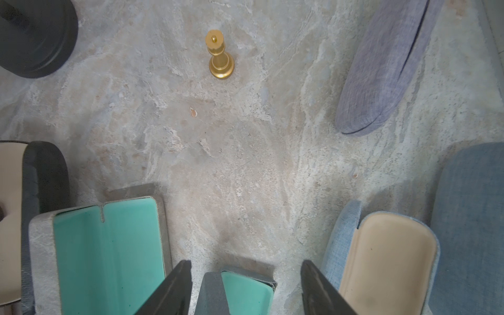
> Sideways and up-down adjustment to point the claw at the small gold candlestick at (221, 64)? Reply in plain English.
To face the small gold candlestick at (221, 64) head-on, the hand should translate 2.9 cm left and 9.3 cm up.
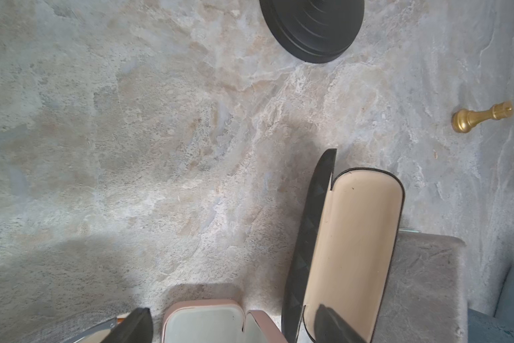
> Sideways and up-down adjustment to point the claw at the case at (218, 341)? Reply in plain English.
To face the case at (218, 341) head-on, the hand should translate 1.4 cm left and 11.0 cm down.
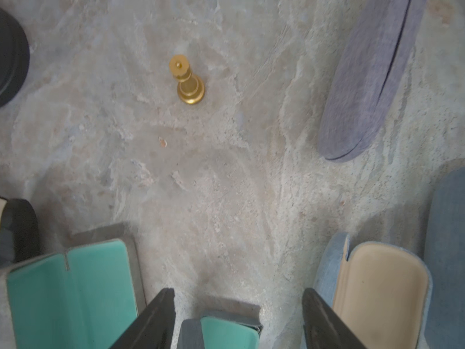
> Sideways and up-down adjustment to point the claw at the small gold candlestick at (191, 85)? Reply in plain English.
To face the small gold candlestick at (191, 85) head-on, the hand should translate 4.8 cm left and 8.2 cm up.
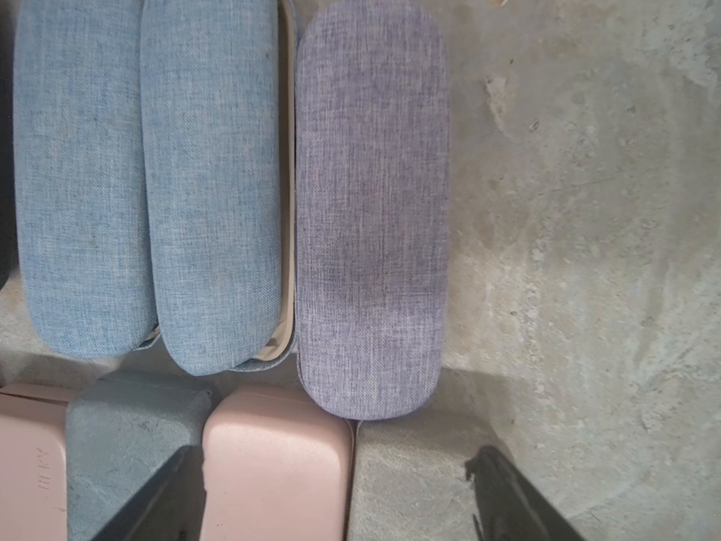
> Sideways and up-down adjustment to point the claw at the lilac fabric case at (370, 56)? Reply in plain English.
To face the lilac fabric case at (370, 56) head-on, the hand should translate 1.2 cm right and 8.7 cm up.
